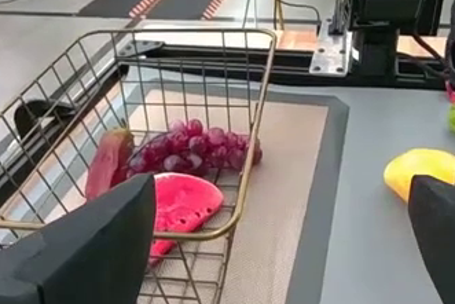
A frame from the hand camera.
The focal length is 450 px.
Operator: Which half of a non-mirrored copy of this photo contains the red chilli, right or left?
A. right B. left
Robot: B
Operator: For a narrow frame that holds only half the photo, right or left, which half should go in so the red chilli is included?
A. right B. left
Robot: B
